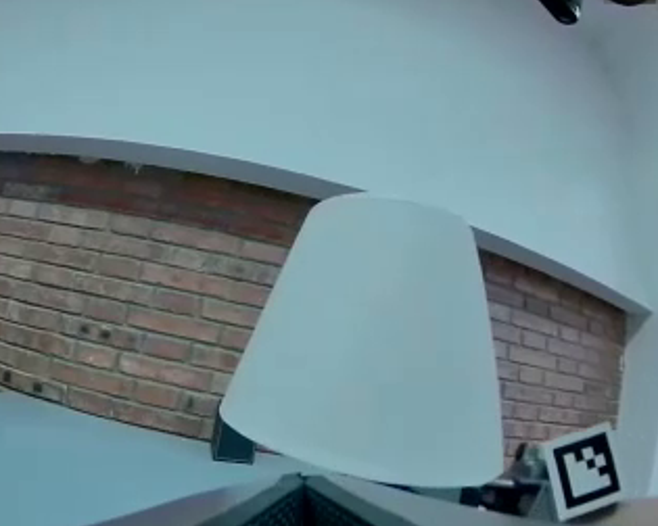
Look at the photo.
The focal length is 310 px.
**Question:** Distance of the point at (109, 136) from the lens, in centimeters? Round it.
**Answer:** 69 centimeters

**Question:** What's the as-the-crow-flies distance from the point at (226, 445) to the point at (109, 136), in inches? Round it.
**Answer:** 31 inches

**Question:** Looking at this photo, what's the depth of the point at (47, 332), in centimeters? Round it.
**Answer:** 64 centimeters

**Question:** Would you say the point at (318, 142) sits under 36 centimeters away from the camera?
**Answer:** no

